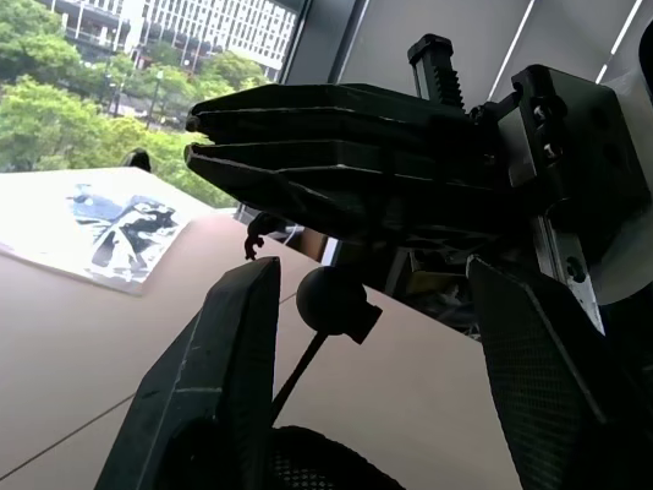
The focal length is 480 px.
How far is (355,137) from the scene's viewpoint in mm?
118

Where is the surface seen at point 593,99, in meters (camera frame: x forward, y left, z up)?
(0.127, -0.072, 0.039)

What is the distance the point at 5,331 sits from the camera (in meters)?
0.352

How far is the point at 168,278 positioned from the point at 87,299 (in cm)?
9.2

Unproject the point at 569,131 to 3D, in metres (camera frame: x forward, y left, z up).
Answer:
(0.122, -0.062, 0.029)

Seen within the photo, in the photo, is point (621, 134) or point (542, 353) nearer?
point (542, 353)

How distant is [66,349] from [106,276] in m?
0.118

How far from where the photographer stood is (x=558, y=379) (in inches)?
2.54

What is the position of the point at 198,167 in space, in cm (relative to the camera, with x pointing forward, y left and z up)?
(11.5, 3.0, 1.8)

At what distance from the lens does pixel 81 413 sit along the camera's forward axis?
12.18 inches

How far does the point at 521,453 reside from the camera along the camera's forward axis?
0.076 metres

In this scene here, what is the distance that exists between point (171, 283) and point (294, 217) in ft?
1.358

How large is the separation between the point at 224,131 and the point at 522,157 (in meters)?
0.078

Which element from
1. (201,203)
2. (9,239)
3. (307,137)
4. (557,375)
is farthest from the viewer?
(201,203)

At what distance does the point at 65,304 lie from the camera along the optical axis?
0.407 metres

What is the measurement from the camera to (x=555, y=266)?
0.115 metres

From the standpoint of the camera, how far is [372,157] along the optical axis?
0.116 metres

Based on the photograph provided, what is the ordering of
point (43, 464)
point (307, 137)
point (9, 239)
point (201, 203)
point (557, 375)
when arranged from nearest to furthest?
point (557, 375), point (307, 137), point (43, 464), point (9, 239), point (201, 203)

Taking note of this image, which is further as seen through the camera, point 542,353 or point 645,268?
point 645,268

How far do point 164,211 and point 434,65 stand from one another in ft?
1.816

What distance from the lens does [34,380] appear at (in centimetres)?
32.1

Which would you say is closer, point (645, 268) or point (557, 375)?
point (557, 375)

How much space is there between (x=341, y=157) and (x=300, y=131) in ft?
0.044
